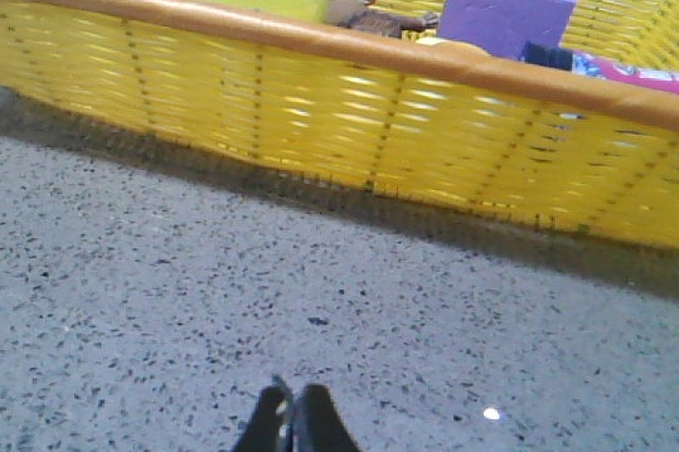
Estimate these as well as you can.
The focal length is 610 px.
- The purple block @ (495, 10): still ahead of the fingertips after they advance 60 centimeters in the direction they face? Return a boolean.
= false
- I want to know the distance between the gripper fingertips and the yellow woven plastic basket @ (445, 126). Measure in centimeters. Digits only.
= 12.9
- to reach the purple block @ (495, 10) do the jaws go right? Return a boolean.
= true
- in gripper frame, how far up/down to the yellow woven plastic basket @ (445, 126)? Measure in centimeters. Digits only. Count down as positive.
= -4.0
